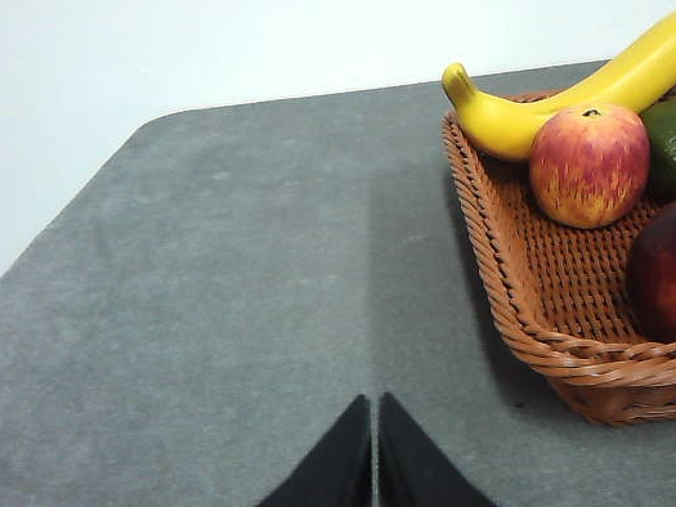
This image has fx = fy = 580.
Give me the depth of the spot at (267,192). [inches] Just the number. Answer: 19.6
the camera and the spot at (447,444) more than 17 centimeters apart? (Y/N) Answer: Y
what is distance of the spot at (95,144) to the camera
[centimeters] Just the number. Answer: 74.9
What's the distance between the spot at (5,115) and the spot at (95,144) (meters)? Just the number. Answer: 0.104
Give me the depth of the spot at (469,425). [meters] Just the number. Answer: 0.259
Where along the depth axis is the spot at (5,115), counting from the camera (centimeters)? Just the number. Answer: 73.3
